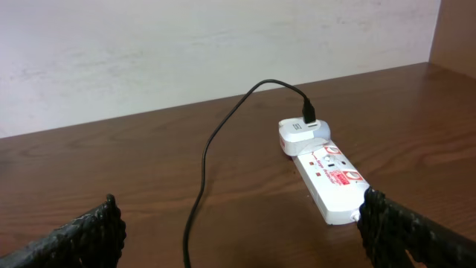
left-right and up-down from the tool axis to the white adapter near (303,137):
Right: 9.0 centimeters, down: 7.1 centimeters.
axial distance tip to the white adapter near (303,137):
22.6 centimeters.
